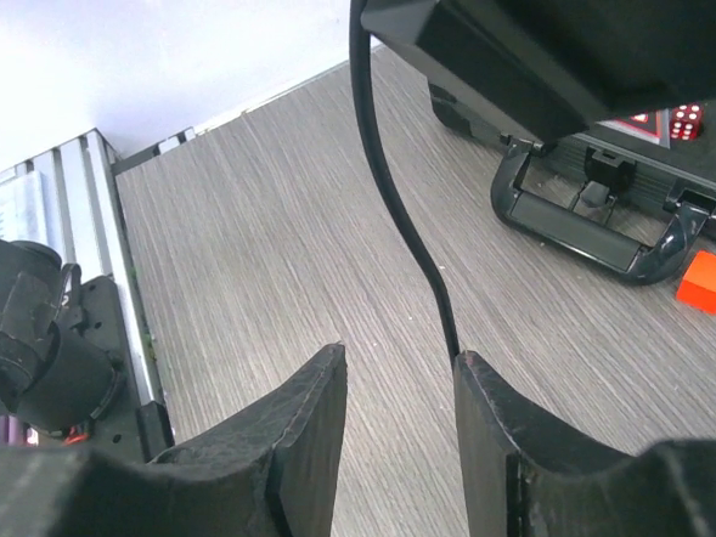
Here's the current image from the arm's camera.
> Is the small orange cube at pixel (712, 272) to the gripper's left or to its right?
right
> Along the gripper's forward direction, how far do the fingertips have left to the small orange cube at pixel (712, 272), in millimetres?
130
